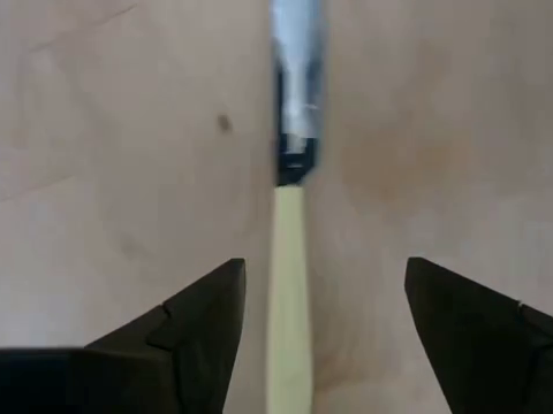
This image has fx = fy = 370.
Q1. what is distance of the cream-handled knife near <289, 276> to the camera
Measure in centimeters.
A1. approximately 15.2 centimeters

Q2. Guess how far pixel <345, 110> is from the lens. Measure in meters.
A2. approximately 0.132 meters

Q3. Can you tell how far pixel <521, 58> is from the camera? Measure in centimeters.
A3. approximately 12.3 centimeters

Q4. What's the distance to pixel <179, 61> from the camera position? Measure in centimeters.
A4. approximately 13.1 centimeters

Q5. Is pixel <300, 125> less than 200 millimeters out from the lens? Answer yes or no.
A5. yes

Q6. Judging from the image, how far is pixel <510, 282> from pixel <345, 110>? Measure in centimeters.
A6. approximately 9.7 centimeters

